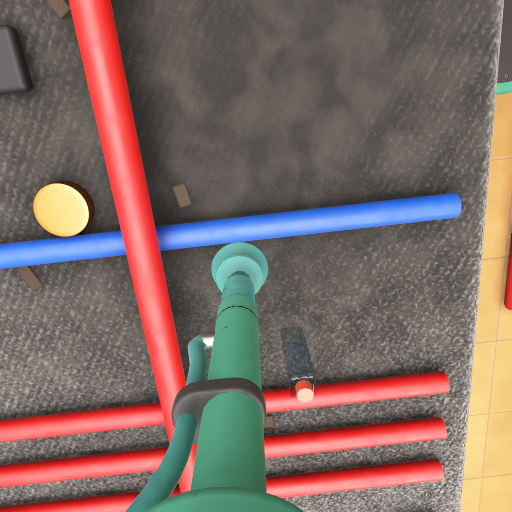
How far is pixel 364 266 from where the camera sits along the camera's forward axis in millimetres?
447

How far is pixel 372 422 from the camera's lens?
52.0 centimetres

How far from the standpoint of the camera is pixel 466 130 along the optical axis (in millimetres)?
402

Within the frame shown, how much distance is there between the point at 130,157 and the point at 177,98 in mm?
82

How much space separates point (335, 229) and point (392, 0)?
0.704 ft

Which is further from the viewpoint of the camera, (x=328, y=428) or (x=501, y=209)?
(x=501, y=209)

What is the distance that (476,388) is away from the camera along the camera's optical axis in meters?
1.389

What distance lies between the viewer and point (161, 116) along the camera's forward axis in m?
0.389

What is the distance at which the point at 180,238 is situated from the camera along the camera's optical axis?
0.403 m

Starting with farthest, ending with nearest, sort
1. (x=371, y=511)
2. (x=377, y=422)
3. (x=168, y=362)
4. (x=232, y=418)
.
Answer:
(x=371, y=511) > (x=377, y=422) > (x=168, y=362) > (x=232, y=418)

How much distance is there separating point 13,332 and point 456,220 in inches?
20.25

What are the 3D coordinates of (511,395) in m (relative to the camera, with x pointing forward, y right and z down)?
(1.403, 0.900, 0.491)

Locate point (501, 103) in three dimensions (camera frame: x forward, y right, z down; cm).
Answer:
(108.1, 66.6, -41.4)

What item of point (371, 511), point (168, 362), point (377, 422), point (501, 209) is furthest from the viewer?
point (501, 209)

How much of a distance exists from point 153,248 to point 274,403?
0.239 meters

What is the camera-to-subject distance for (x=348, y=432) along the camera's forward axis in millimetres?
503

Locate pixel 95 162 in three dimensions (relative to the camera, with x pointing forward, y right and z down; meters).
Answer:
(0.401, -0.161, -0.094)

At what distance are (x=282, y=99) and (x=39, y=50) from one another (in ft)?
0.751

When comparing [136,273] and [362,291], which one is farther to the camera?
[362,291]

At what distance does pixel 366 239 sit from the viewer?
0.437 metres

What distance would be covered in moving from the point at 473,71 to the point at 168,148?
30.6 cm

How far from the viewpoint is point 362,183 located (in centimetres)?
41.7

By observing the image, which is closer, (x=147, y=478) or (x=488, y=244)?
(x=147, y=478)
